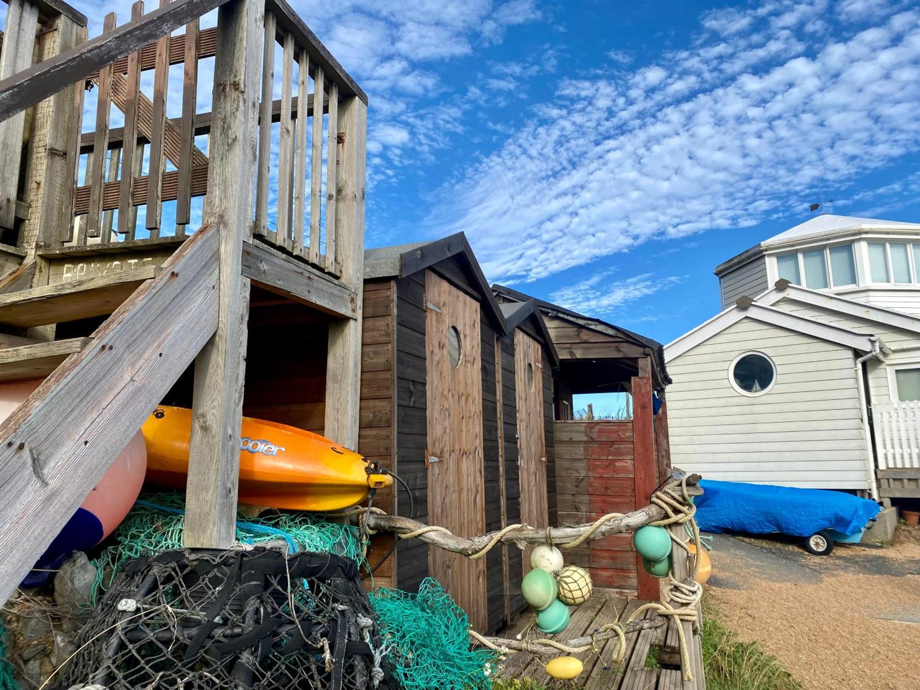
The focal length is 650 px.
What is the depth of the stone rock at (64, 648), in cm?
234.8
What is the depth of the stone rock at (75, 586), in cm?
248.0
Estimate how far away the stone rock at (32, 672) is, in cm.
229.3
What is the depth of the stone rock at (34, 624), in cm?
234.4
